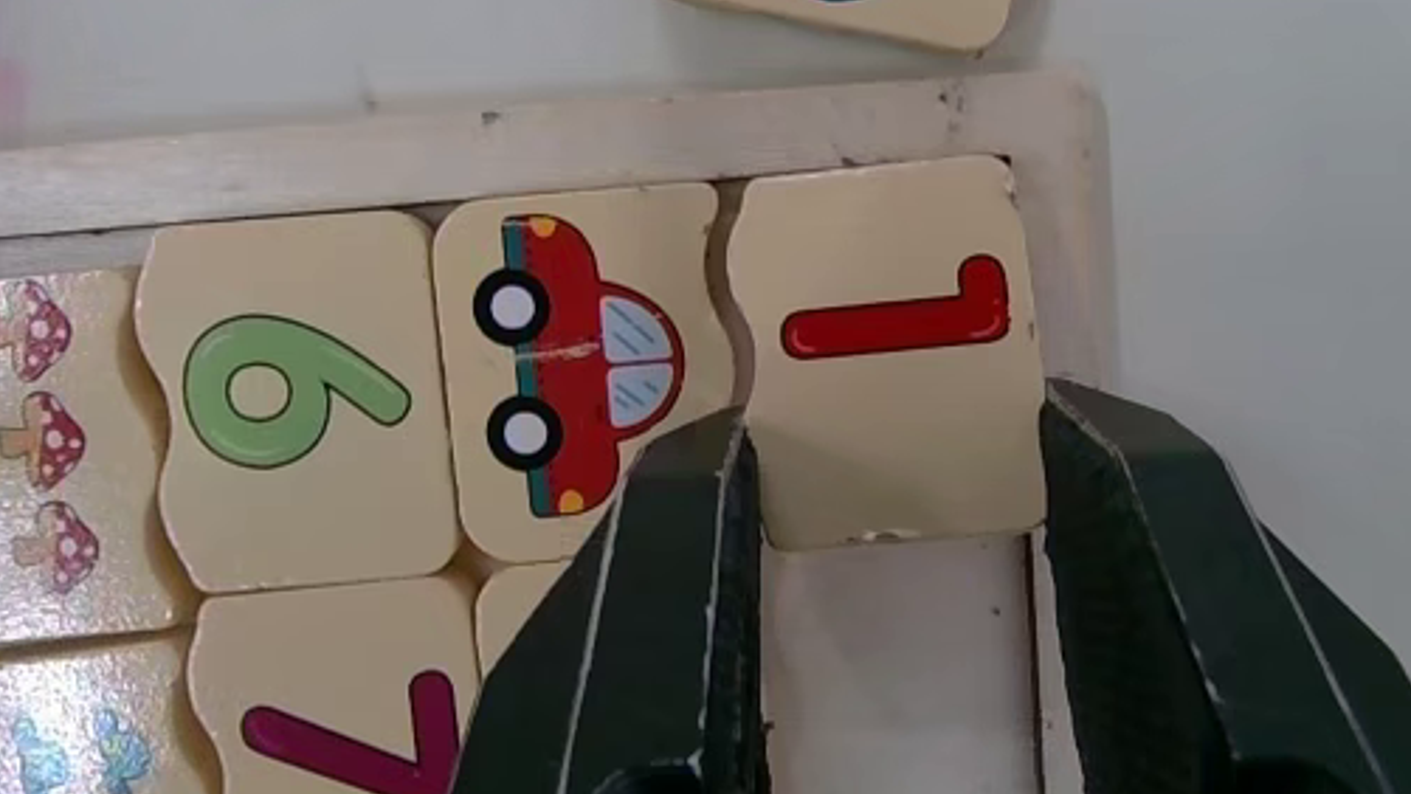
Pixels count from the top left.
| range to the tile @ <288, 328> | 4.1 in |
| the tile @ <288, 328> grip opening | 1.0 in |
